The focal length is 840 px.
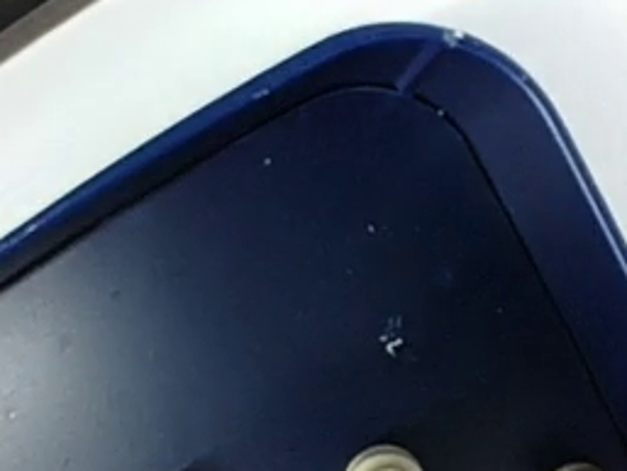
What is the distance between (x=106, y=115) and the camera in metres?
0.152

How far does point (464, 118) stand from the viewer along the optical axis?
0.140 meters

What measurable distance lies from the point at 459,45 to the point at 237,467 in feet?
0.301

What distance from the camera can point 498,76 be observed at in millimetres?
101

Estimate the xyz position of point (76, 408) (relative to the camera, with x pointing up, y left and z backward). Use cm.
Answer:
(-3.1, 4.5, -15.2)

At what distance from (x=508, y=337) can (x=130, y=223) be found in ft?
0.241

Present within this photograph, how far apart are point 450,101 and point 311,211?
3.2 cm

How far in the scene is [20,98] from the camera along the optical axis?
15.1 centimetres

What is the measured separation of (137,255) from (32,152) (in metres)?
0.028

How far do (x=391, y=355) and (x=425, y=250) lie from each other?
20 mm

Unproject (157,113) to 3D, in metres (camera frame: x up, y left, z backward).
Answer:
(0.022, 0.029, -0.152)

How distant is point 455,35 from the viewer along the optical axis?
3.85 inches

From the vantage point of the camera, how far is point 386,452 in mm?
150

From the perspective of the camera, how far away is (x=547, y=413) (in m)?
0.154

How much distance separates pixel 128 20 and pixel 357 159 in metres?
0.050

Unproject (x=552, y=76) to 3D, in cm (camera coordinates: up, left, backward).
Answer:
(3.1, -4.5, -15.5)

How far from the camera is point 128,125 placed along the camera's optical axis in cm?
15.2

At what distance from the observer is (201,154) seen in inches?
5.89
